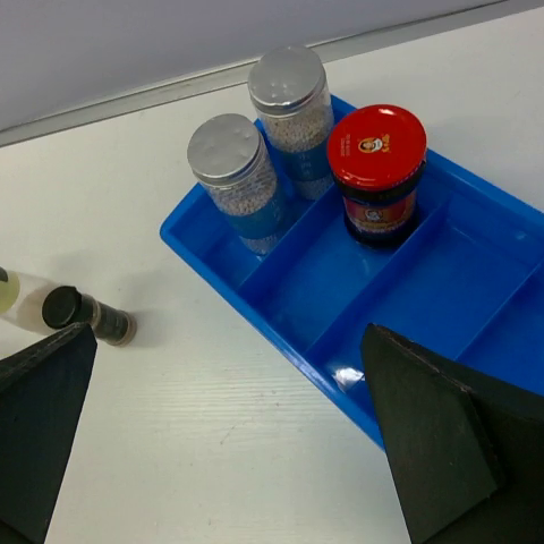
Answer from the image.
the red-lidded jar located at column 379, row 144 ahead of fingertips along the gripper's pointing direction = 18.4 cm
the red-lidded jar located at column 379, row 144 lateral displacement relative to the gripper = right: 10.4 cm
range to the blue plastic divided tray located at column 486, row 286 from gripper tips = 31.9 cm
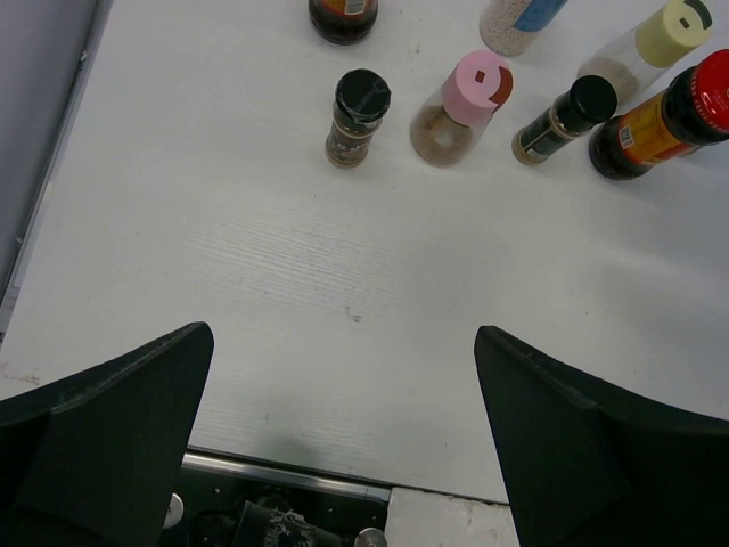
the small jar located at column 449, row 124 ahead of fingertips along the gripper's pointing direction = 25.3 cm
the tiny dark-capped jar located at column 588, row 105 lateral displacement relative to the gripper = right: 18.4 cm
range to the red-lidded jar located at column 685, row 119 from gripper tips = 35.9 cm
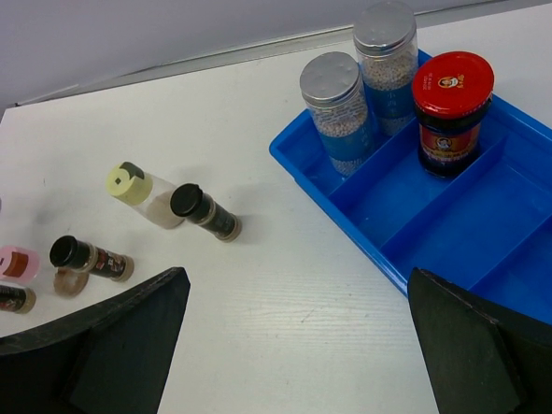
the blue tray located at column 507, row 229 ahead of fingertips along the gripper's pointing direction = 16.6 cm
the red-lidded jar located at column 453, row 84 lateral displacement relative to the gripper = right: 13.3 cm
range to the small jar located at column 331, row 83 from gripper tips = 24.2 cm
